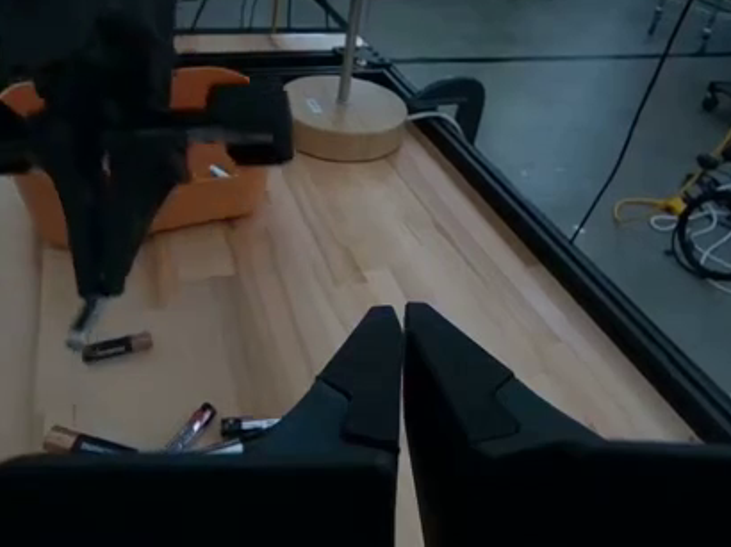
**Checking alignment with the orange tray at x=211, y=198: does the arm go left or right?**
left

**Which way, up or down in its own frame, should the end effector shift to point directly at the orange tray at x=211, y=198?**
down

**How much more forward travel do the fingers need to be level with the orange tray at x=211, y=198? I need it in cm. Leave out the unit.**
33.9

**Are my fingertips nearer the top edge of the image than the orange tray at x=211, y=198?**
no

